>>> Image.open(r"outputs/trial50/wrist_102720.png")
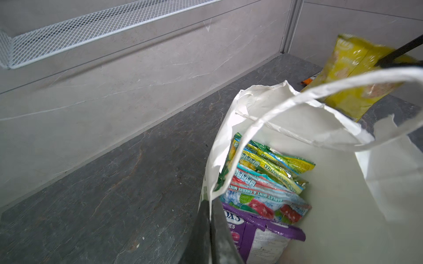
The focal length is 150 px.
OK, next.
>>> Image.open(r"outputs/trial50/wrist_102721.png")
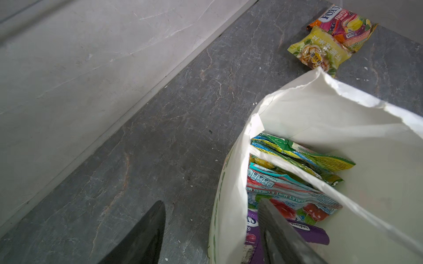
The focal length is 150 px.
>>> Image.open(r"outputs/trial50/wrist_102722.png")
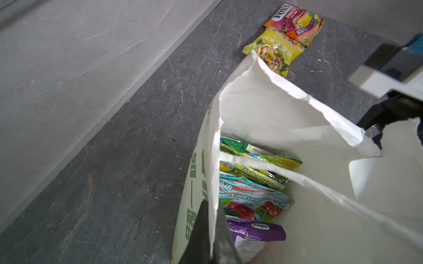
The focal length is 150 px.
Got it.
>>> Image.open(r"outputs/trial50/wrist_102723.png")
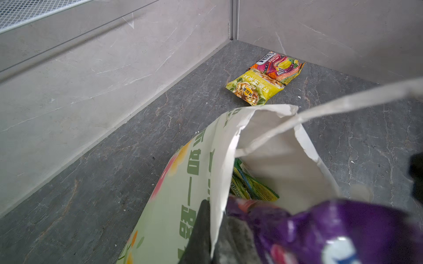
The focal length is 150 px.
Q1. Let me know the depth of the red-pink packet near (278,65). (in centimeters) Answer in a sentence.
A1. The red-pink packet near (278,65) sits about 50.0 cm away.

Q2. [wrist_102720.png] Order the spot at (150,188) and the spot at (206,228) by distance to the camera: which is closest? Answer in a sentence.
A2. The spot at (206,228) is closer.

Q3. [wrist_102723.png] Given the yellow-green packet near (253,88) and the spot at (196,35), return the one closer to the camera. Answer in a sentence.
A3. I'd say the yellow-green packet near (253,88).

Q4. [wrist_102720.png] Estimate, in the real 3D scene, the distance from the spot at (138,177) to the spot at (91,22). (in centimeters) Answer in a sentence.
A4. That's roughly 32.9 cm.

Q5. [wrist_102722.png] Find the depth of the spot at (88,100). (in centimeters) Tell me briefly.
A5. About 35.0 cm from the camera.

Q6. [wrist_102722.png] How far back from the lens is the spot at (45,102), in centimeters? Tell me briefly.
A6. 28.4 cm.

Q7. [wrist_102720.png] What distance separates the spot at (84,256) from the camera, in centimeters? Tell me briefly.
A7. 30.2 cm or so.

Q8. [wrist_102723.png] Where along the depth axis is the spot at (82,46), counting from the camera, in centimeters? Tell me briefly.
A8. Approximately 34.5 cm.

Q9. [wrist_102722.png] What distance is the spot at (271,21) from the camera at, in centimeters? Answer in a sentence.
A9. The camera is 45.6 cm from the spot at (271,21).

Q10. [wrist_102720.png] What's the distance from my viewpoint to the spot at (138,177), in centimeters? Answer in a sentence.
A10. It's roughly 39.6 cm from the lens.

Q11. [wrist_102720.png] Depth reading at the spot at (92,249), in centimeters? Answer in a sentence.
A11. The depth is 30.7 cm.

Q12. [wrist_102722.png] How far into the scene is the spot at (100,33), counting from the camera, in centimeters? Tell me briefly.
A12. Estimated at 30.6 cm.

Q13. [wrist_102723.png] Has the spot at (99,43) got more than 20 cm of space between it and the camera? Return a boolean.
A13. True

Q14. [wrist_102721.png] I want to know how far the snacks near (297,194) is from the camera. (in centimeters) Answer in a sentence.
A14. That's 20.8 cm.

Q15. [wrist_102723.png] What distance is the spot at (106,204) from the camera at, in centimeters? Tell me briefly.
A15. About 33.7 cm from the camera.

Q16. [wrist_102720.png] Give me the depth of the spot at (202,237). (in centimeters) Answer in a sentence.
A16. That's 6.4 cm.

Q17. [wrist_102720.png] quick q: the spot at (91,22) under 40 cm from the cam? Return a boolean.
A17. True

